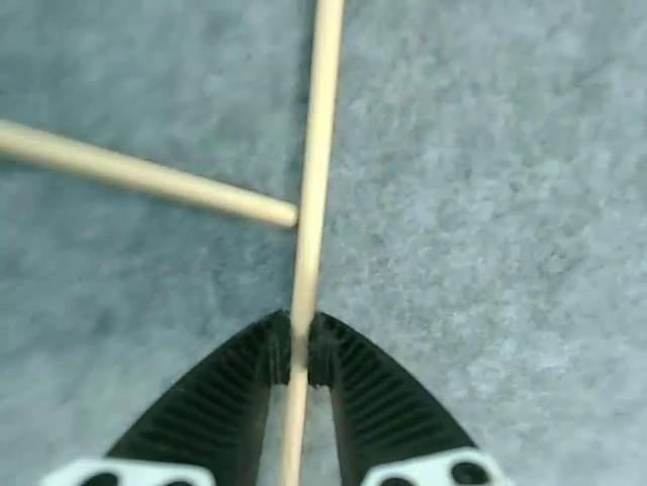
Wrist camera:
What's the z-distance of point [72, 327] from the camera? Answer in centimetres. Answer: Roughly 12.7 cm.
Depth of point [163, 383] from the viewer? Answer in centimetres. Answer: Roughly 13.5 cm.
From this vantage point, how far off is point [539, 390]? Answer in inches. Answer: Roughly 6.0 in.
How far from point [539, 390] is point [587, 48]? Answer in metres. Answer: Roughly 0.105 m.
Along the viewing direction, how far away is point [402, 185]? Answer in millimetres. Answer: Roughly 126 mm.
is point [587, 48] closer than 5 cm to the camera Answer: No.
